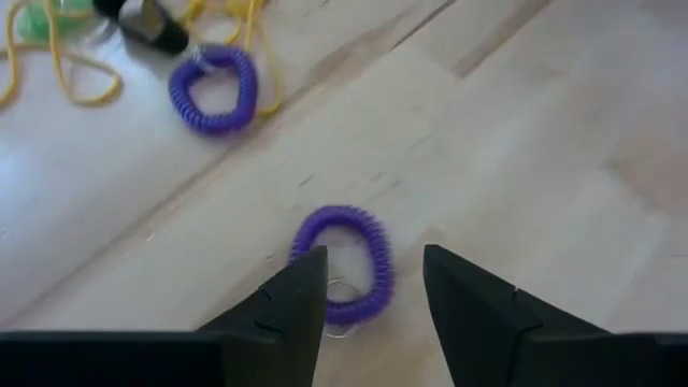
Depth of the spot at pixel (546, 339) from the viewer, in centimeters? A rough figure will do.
5
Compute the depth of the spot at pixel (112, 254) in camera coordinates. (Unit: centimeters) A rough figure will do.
16
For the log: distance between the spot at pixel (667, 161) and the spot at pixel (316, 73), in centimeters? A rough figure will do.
20
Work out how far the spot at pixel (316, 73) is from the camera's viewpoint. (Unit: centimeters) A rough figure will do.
20
